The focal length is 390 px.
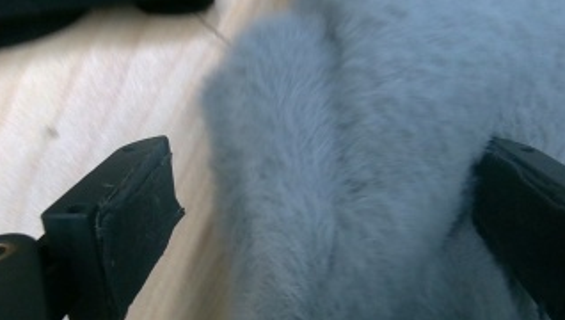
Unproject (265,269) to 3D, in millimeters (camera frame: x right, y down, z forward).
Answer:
(-4, 25, 87)

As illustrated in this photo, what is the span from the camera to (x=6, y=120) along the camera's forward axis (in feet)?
0.412

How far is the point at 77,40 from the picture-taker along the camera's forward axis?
135mm

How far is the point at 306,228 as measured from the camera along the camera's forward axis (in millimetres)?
88

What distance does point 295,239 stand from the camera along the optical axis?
0.088m

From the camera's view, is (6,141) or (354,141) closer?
(354,141)

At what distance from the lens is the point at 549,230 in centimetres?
7.3

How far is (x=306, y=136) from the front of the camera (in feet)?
0.308

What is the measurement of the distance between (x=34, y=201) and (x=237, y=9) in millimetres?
95

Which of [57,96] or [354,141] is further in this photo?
[57,96]

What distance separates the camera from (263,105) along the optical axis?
0.321 feet

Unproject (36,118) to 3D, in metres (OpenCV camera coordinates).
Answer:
(-0.080, -0.014, 0.127)

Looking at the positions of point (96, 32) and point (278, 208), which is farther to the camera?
point (96, 32)

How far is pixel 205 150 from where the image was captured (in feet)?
0.430

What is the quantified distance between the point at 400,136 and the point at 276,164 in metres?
0.031
